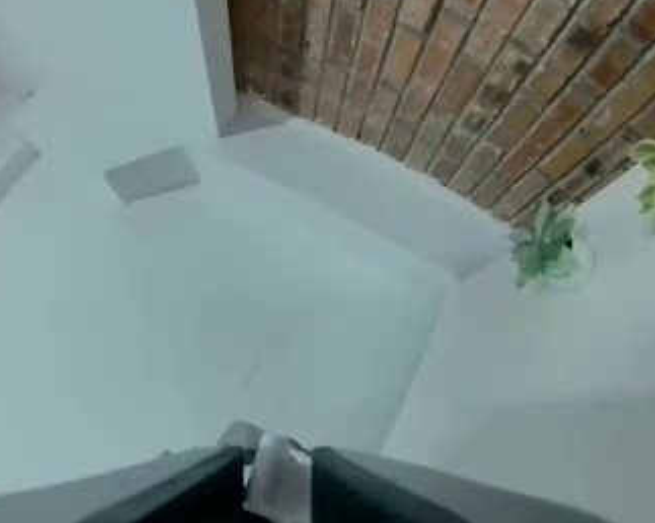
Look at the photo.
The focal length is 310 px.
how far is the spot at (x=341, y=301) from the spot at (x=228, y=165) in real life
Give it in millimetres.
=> About 429 millimetres.
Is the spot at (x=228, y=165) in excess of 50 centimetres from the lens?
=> yes
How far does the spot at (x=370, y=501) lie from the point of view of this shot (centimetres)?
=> Around 6.8 centimetres.
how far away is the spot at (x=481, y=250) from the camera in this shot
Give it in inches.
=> 27.4 inches.
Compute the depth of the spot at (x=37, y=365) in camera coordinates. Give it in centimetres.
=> It's 54.0 centimetres away.
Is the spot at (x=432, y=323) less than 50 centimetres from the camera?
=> no
